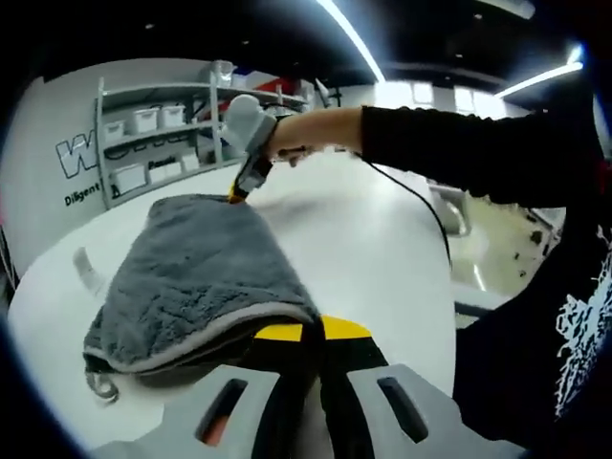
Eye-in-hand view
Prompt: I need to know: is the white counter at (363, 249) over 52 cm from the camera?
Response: No.

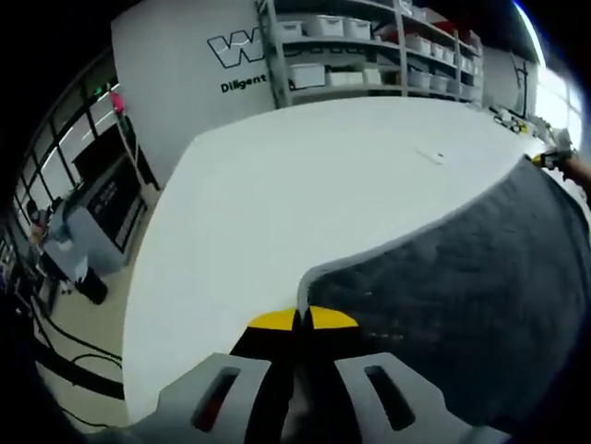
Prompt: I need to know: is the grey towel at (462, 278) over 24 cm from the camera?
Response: No.

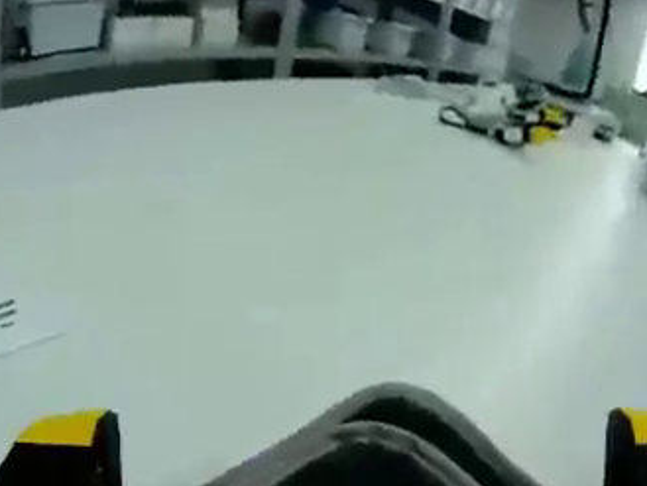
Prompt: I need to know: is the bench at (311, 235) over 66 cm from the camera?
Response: No.

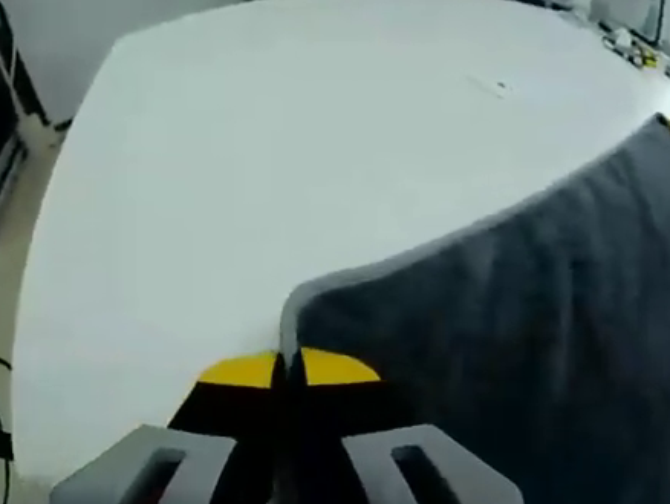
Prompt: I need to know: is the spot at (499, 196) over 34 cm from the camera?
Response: No.

